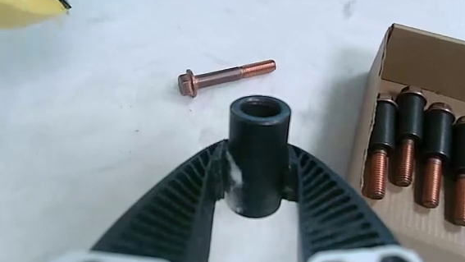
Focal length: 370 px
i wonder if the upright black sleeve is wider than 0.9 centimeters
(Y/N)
Y
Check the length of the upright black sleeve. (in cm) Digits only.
4.2
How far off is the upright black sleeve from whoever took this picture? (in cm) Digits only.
11.6
